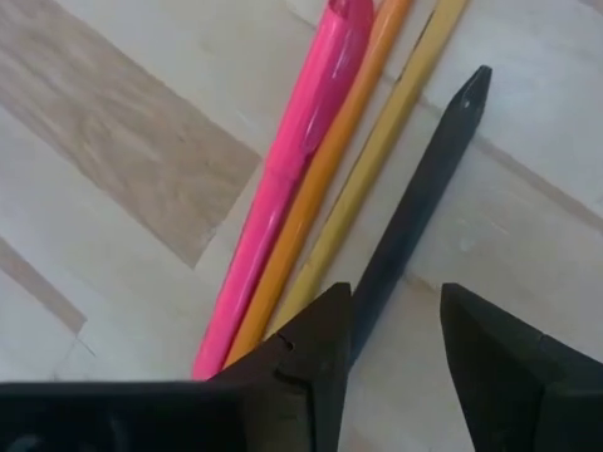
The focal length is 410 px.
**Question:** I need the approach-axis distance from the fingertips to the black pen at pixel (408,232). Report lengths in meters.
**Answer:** 0.017

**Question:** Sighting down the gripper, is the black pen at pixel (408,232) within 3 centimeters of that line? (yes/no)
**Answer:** yes

